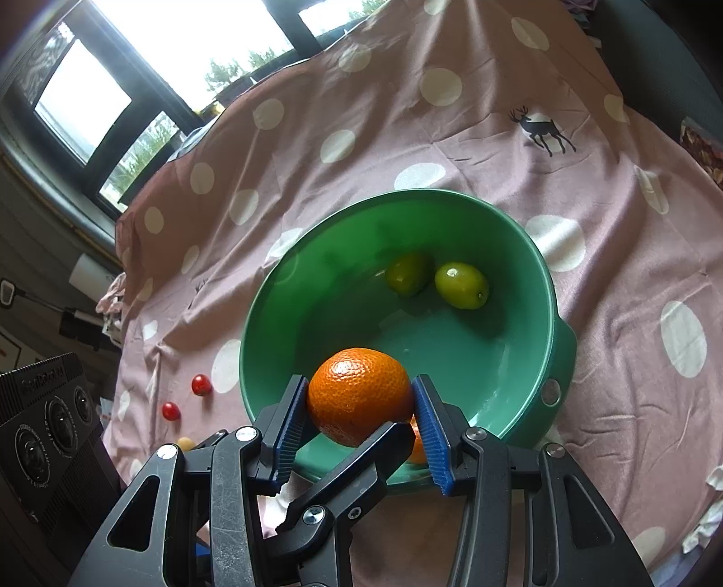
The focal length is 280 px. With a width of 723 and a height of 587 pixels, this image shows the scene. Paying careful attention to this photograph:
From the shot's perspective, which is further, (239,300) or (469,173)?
(239,300)

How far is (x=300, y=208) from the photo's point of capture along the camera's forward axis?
39.9 centimetres

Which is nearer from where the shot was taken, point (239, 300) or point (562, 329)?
point (562, 329)

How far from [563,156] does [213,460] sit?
421mm

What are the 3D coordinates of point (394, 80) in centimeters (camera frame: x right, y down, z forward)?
(5.7, -38.5, 34.8)

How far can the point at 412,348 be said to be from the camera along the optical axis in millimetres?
219

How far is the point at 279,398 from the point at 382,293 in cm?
12.8

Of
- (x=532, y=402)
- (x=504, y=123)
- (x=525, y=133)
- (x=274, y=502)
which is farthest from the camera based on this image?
(x=504, y=123)

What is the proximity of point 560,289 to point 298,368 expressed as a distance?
0.230 m

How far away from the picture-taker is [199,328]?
0.355m

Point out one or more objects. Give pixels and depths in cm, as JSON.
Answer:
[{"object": "green bowl", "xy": [549, 289], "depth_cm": 11.5}]

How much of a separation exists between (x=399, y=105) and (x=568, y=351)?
1.423ft

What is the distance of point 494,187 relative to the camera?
0.263m

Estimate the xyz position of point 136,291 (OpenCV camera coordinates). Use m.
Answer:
(-0.612, -0.050, 0.582)

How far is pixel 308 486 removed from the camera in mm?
174

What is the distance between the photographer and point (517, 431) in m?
0.095

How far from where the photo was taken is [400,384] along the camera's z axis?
107 millimetres

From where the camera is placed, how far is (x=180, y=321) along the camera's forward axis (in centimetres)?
36.4
